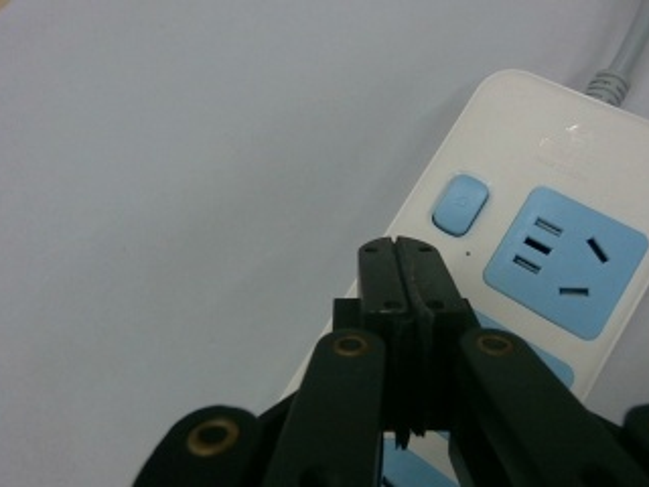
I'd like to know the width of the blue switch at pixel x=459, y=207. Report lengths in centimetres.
1.2 centimetres

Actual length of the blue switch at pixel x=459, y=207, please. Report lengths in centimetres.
1.9 centimetres

